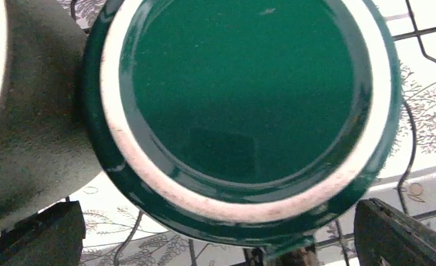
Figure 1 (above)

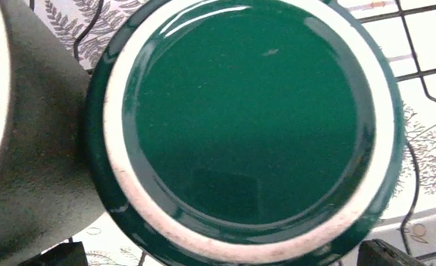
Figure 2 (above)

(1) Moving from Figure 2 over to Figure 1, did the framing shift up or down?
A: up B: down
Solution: B
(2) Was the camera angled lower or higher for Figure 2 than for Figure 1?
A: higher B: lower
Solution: A
